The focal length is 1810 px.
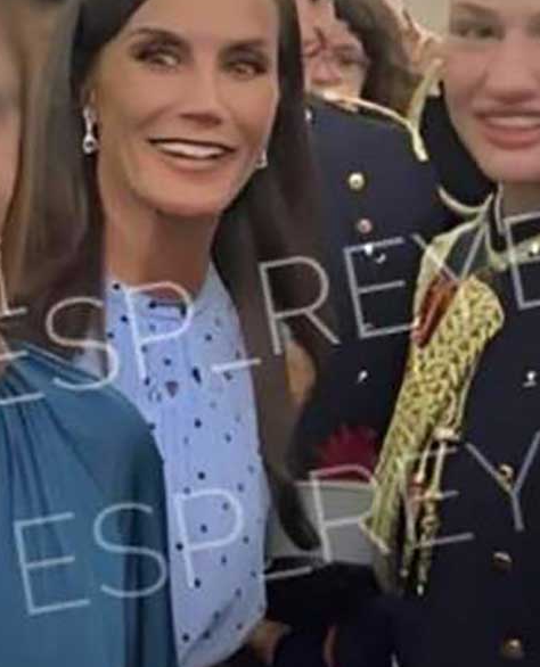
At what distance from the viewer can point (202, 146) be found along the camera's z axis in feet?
2.64

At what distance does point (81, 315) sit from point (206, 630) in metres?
0.16

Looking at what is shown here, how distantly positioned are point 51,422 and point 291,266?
0.43ft

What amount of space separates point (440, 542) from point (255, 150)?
0.64ft

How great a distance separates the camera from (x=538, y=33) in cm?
77

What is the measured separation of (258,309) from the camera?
32.4 inches

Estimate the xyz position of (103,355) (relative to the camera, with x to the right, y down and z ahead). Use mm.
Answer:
(-76, 10, 828)

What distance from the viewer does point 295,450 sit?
830mm

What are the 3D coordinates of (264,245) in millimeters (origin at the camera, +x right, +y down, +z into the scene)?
(-2, -40, 819)

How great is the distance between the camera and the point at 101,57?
31.1 inches

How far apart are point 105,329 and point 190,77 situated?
0.12 meters

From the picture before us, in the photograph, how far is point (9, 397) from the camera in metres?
0.83

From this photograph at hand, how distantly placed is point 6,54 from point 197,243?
0.39 feet

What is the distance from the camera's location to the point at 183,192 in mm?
809

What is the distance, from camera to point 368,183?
2.66 feet

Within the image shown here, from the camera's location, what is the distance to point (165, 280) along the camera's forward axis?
2.70ft

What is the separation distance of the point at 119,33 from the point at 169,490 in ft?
0.68

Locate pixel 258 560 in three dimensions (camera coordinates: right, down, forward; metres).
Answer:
(-0.01, 0.11, 0.84)
